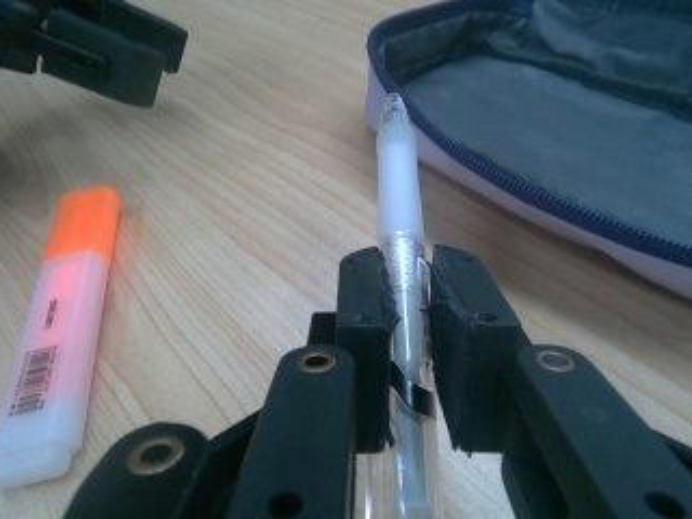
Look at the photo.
What is the distance between the point at (122,107) and the point at (87,217), measured point to point (cm)? A rough figure will do. Answer: 12
What is the distance between the point at (639,48) and the point at (409,414), measured point to point (cm)? A rough figure will do. Answer: 23
What is the distance between the point at (238,370) and the point at (569,256), measured point to point (cm)? A rough figure will do. Answer: 13
Camera-to-point at (569,256) range (cm)? A rough figure will do. Answer: 17
quick q: the point at (639,48) farther from cam than the point at (416,202)? Answer: yes
The point at (409,414) or the point at (238,370), which one's closer? Answer: point at (409,414)
